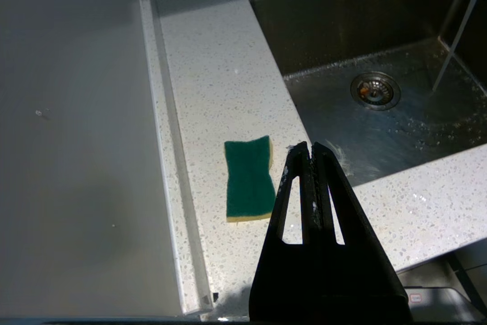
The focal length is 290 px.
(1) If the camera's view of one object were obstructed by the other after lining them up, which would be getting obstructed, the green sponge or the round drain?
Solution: the round drain
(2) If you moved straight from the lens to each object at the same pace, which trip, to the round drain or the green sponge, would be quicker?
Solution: the green sponge
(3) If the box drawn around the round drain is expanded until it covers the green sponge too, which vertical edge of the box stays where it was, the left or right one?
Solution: right
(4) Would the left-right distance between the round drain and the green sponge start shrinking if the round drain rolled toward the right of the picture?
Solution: no
